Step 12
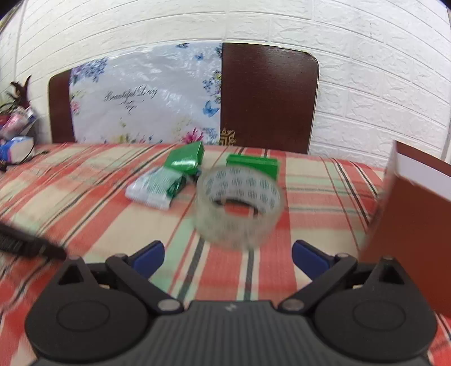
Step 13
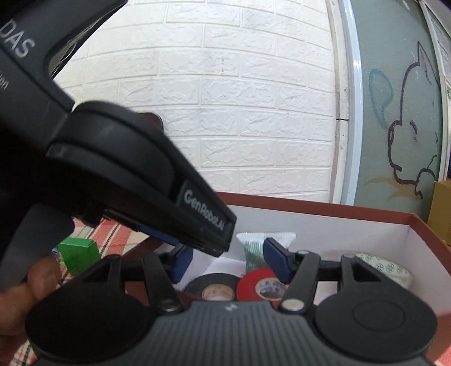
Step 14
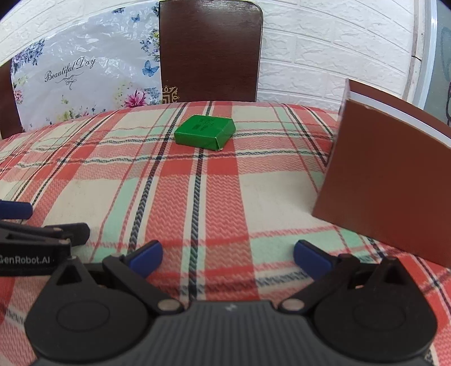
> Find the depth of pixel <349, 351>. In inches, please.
1.3 inches.
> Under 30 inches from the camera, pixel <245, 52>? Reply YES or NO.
YES.
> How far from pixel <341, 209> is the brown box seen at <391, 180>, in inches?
1.9 inches.
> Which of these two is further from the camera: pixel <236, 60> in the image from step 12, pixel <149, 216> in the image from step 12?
Pixel <236, 60> in the image from step 12.
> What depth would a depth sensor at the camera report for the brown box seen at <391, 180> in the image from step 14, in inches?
4.5 inches.
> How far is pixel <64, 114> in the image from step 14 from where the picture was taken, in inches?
14.5 inches.
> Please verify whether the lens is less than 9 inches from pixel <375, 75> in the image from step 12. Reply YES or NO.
NO.
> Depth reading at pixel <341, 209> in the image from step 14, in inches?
5.9 inches.
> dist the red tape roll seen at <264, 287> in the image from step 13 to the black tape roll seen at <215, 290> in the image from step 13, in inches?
2.0 inches.
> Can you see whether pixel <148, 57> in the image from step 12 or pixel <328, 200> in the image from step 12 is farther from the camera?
Pixel <148, 57> in the image from step 12.
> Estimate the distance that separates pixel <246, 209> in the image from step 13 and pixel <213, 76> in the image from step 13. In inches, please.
13.1 inches.
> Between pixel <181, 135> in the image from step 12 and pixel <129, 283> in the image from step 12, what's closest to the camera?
Pixel <129, 283> in the image from step 12.
